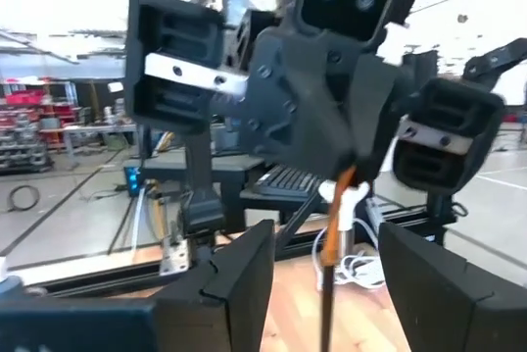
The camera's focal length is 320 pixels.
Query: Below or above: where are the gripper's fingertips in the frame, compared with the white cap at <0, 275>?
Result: Above.
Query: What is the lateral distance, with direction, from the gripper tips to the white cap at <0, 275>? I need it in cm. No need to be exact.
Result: 35 centimeters to the left.
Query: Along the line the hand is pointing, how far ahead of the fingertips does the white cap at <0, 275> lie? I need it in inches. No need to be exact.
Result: 8 inches.
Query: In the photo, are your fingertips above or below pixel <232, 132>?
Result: Below.
